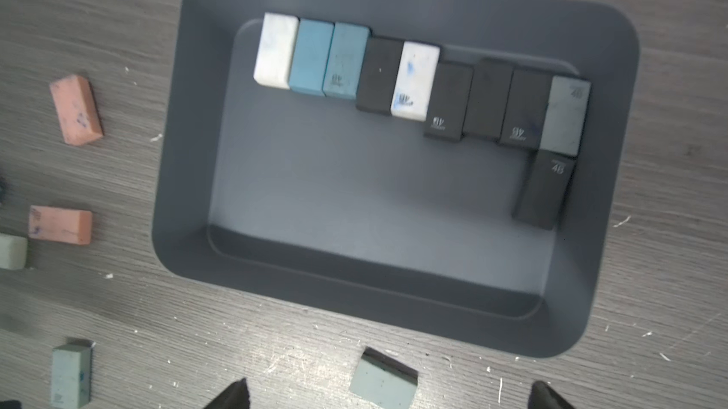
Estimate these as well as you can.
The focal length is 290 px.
[request] To help someone find the dark eraser at 452,76, should I tell them to look left of the white eraser at 278,37 in the image?
[reply] no
[request] If I exchange the positions of the salmon-pink eraser at 72,95 and the dark eraser at 452,76, which way does the dark eraser at 452,76 travel in this photo, right or left?
[reply] left
[request] Would the horizontal pixel coordinate of the centre be larger than that of the salmon-pink eraser at 72,95?
[reply] yes
